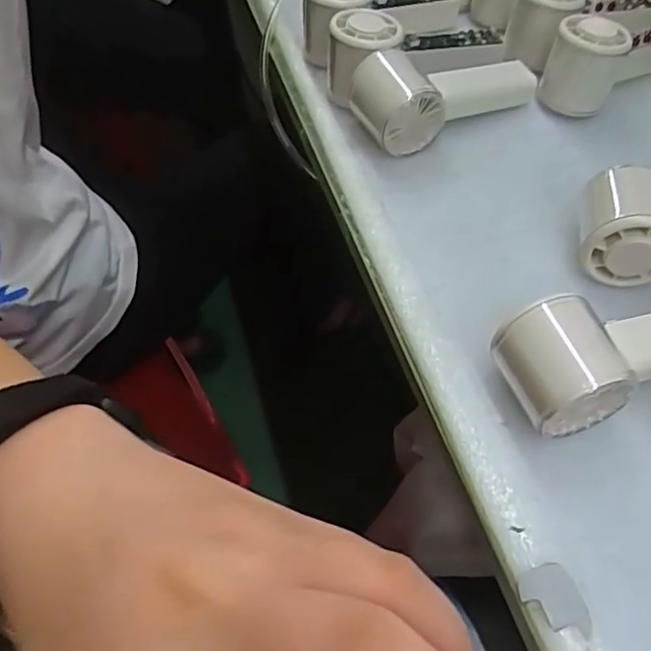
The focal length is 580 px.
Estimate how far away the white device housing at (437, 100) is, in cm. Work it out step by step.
Endpoints: (351, 83), (532, 99)
True size ≈ 14.2 cm
Apparent size = √((532 − 351)² + (99 − 83)²) = 182 px
Depth = focal length × true size / apparent size = 580 × 14.2 / 182 = 45.3 cm
